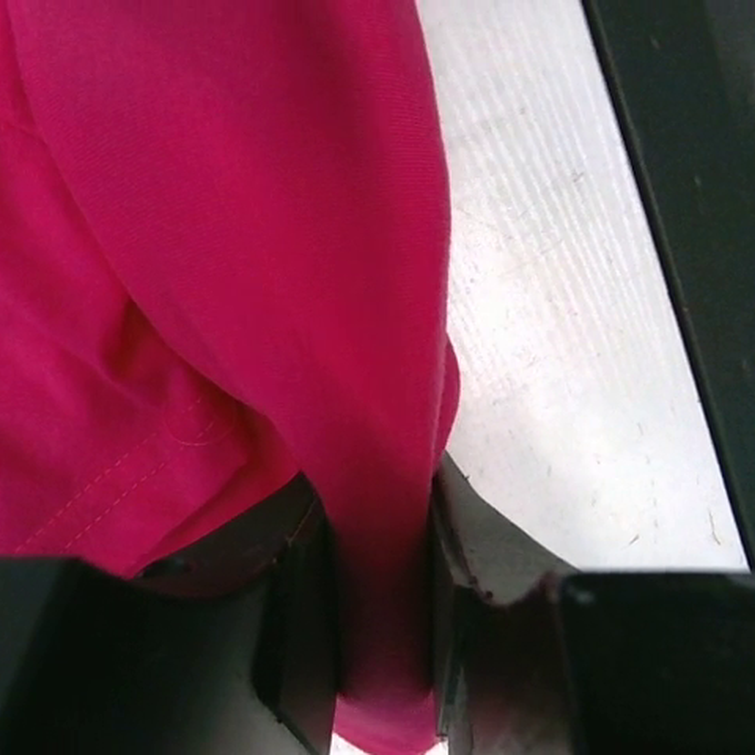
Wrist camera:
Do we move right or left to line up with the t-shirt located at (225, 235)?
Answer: left
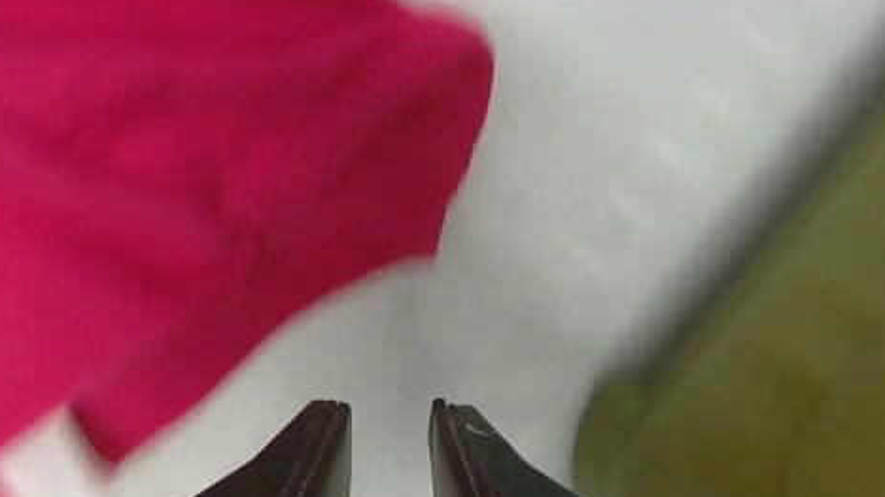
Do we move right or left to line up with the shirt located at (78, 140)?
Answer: left
